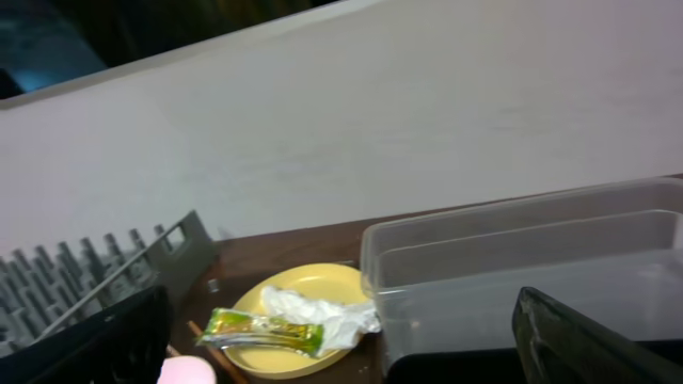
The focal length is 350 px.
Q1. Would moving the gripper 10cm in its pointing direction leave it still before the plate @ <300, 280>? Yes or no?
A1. yes

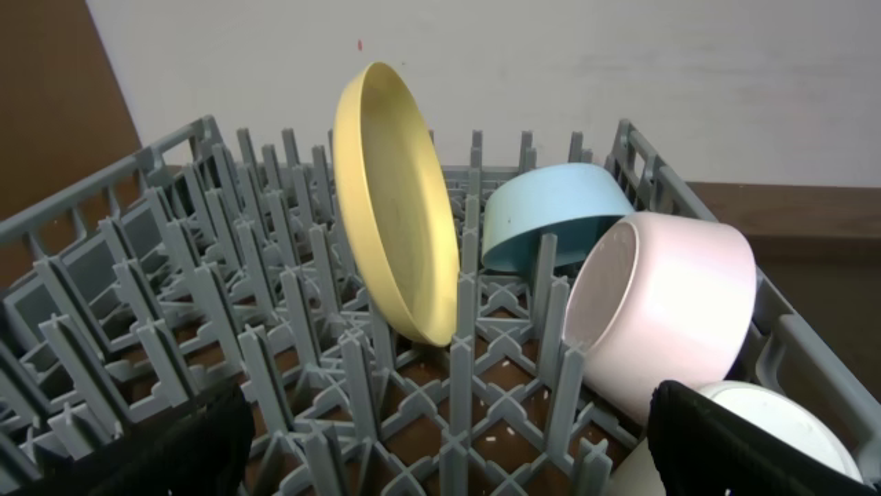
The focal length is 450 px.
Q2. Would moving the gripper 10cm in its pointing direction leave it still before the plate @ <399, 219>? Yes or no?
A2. yes

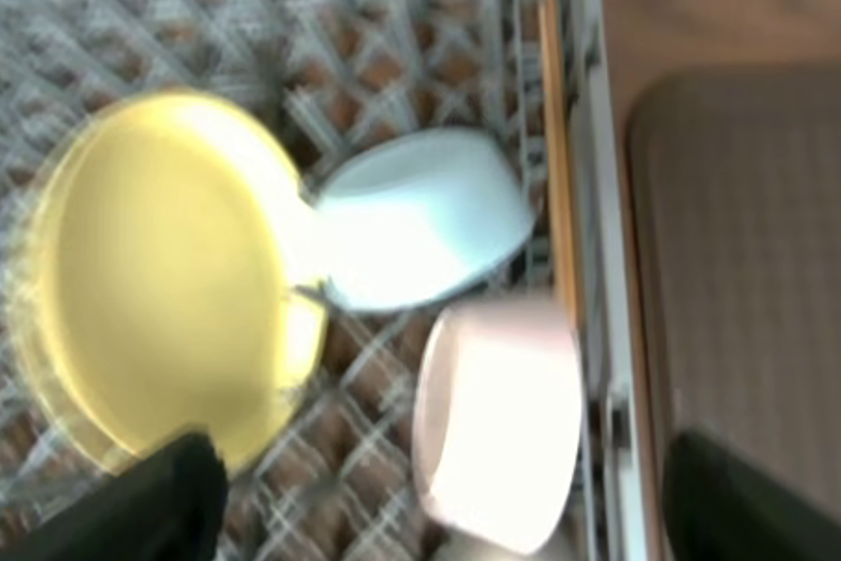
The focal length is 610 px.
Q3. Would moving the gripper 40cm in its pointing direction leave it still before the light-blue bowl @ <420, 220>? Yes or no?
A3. no

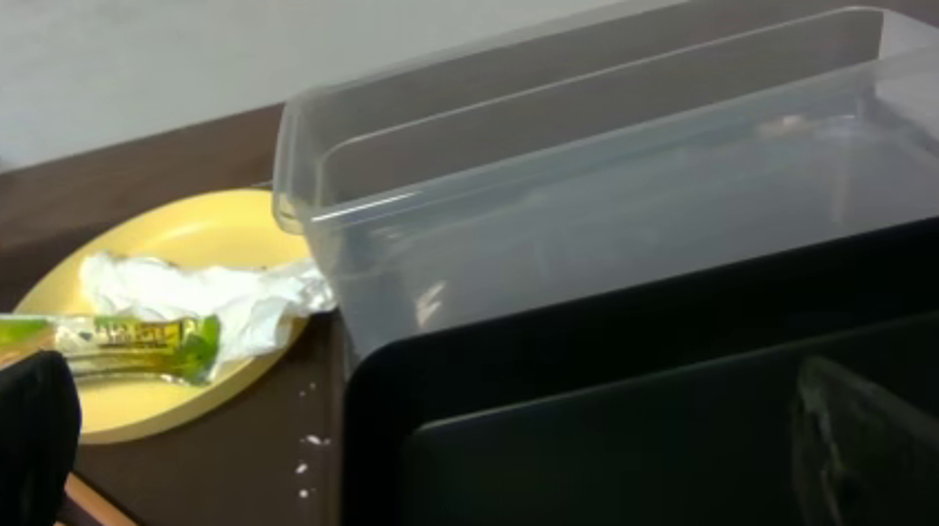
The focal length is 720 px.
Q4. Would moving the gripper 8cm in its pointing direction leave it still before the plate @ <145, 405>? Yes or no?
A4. yes

